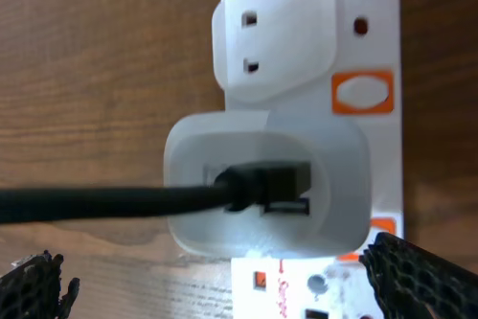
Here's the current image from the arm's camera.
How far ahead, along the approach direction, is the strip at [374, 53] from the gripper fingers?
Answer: ~5 cm
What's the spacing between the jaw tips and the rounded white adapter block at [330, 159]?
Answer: ~5 cm
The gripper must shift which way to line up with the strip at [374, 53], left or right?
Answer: Right
